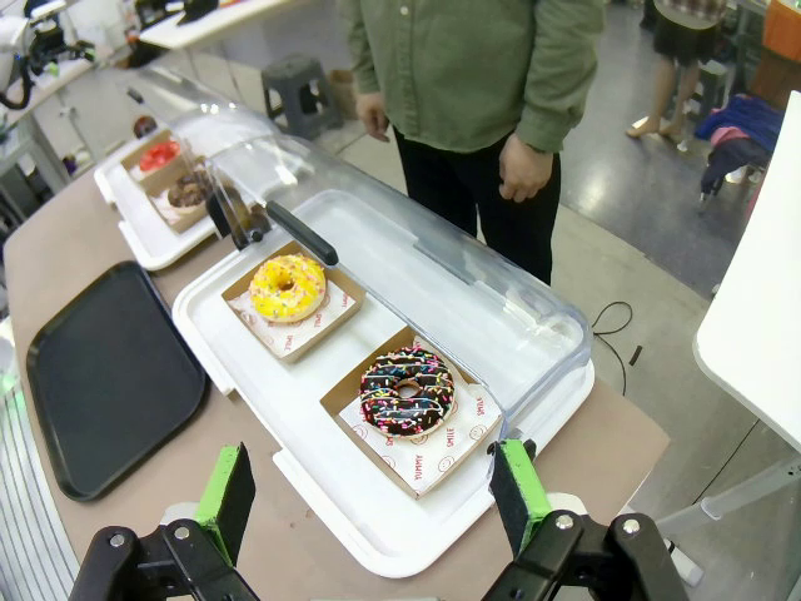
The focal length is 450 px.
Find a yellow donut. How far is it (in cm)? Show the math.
Location: (288, 287)
Edge pixels: (252, 297), (324, 279)
Size in pixels = √((324 − 252)² + (297 − 279)²) = 74 px
Actual size ≈ 8.9 cm
Depth = focal length × actual size ÷ size in pixels = 450 × 8.9 ÷ 74 = 54.1 cm
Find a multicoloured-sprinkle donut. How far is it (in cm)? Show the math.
Location: (416, 369)
Edge pixels: (361, 391), (453, 391)
Size in pixels = 453 − 361 = 92 px
Actual size ≈ 8.8 cm
Depth = focal length × actual size ÷ size in pixels = 450 × 8.8 ÷ 92 = 43.0 cm
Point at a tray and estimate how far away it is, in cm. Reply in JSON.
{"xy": [115, 376], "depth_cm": 52.0}
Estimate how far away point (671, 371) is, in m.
1.305
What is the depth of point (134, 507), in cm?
41.5
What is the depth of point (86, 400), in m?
0.505
